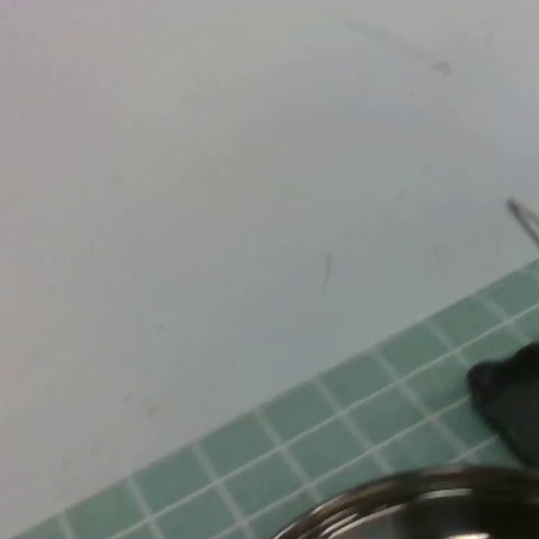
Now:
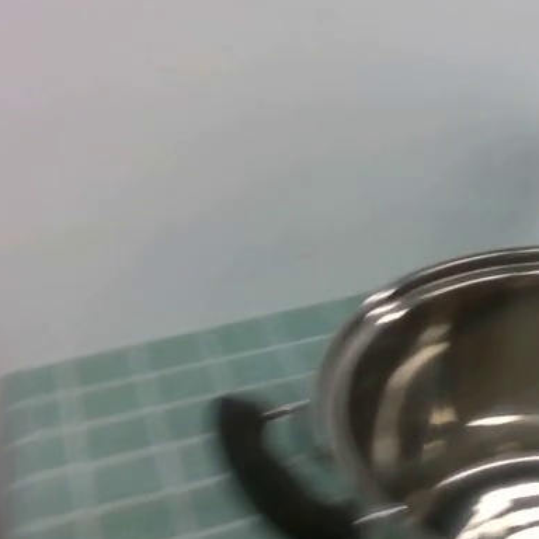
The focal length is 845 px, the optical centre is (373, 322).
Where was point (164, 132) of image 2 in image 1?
out of view
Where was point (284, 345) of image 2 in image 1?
[126, 531]
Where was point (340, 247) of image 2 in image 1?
[162, 402]
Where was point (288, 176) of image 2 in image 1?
[77, 361]
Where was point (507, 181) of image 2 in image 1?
[328, 281]
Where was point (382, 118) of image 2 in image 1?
[167, 272]
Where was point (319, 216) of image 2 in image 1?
[128, 385]
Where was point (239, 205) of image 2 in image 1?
[30, 407]
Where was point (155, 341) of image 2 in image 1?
out of view
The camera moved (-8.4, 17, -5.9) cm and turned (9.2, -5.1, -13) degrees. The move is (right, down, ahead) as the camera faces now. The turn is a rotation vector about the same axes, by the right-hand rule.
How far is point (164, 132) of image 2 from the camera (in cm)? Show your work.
In image 1: out of view, so can't triangulate
Depth ≈ 53.9 cm
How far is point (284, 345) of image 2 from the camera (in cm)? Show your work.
In image 1: (126, 531)
Lens distortion: small
Corrected for the turn = (126, 531) rotated by (-9.2, 5.1, 13) degrees = (139, 618)
Parallax in y = 618 - 345 = 273 px
Pixels from centre = 618 - 322 = 296 px
Depth = (focal length * move down - pixels from centre * move ahead) / parallax = (845 * 17 - 296 * (-5.9)) / 273 = (14365 - (-1746.4)) / 273 = 16111.4 / 273 = 59.0 cm
